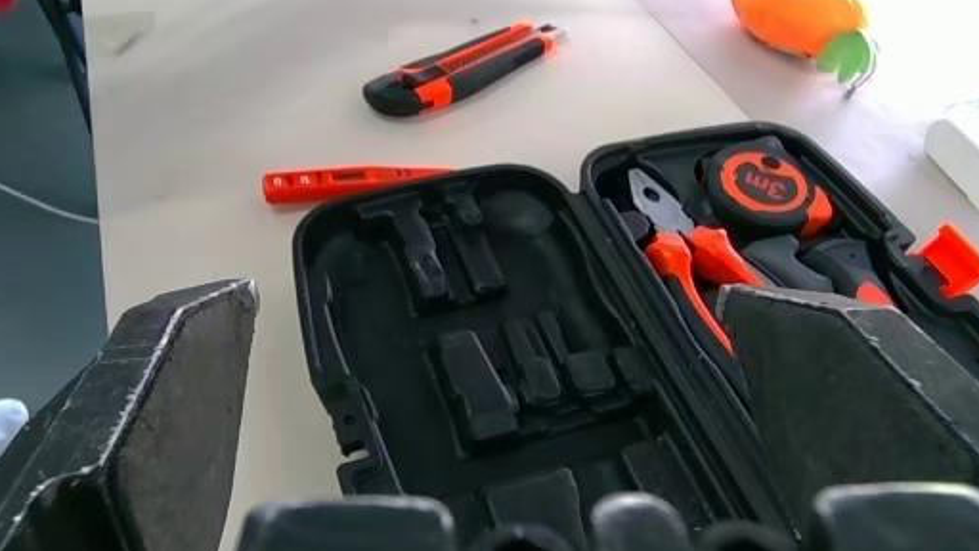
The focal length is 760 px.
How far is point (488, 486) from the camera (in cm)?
28.2
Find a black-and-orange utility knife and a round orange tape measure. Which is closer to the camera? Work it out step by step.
Black-and-orange utility knife: at (438, 81), depth ≈ 43.9 cm
Round orange tape measure: at (761, 192), depth ≈ 37.5 cm
Compare the depths: 37.5 < 43.9
Answer: round orange tape measure
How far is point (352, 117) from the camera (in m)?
0.436
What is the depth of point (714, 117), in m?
0.448
